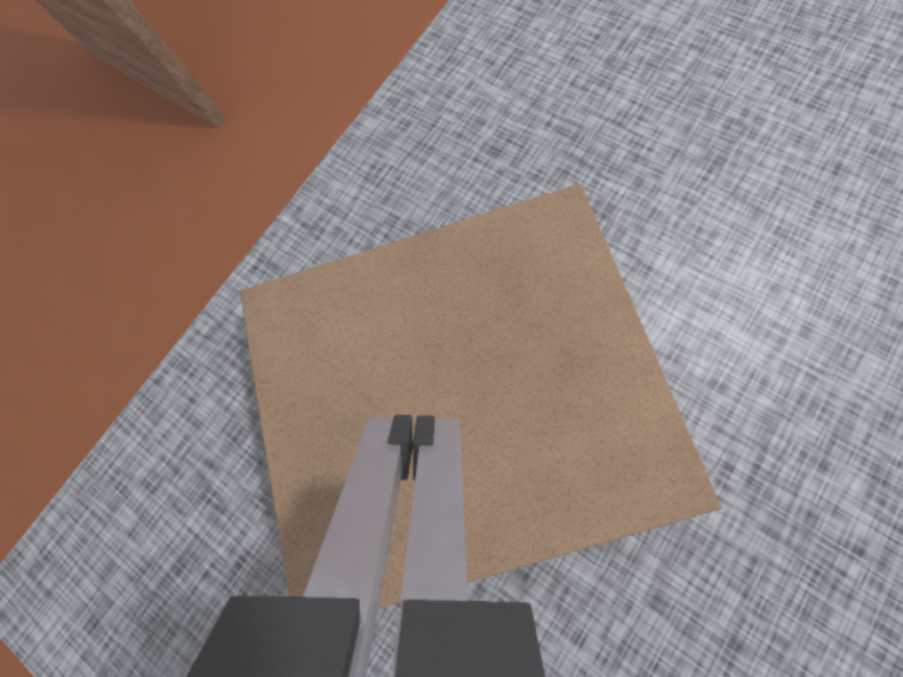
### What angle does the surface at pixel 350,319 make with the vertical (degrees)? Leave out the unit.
90

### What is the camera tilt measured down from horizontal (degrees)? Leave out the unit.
75

